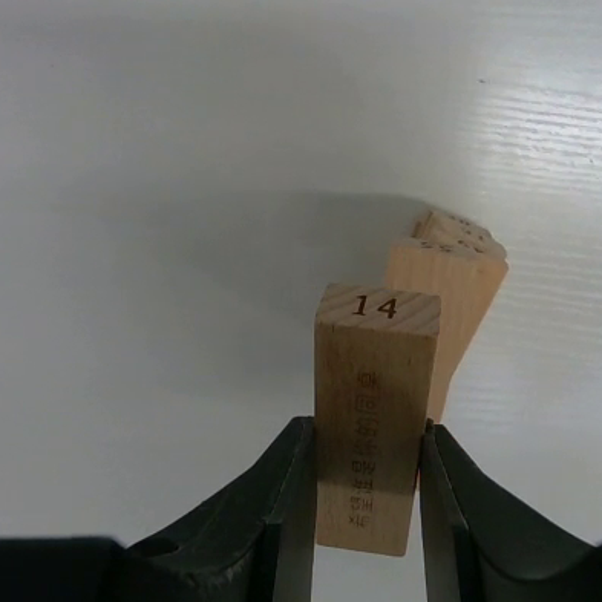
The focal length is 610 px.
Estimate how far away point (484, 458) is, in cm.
28.0
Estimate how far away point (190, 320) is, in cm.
26.9
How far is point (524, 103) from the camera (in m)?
0.23
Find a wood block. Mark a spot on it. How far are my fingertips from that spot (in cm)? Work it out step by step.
Where the fingertips would meet: pixel (366, 433), depth: about 14.9 cm
Wood block: pixel (374, 331), depth: about 11.7 cm
Ahead = object depth - fingertip depth = 11.7 - 14.9 = -3.2 cm
Right of the fingertips: about 0.2 cm
Down from the fingertips: about -2.4 cm
Distance = sqrt(ahead^2 + right^2 + down^2) = sqrt((-3.2)^2 + 0.2^2 + (-2.4)^2) = 4.0 cm
